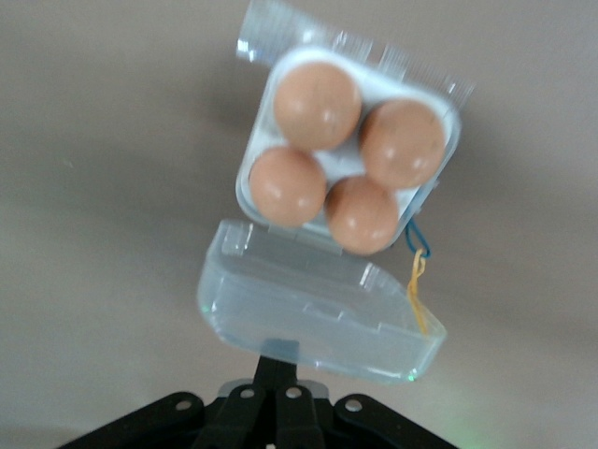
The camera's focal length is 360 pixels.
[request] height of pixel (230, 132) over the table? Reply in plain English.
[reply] Measured up from the table, pixel (230, 132) is at 0.0 cm.
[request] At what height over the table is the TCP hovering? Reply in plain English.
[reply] The tool tip's height over the table is 11.5 cm.
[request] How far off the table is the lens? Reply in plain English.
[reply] The lens's height over the table is 21.3 cm.
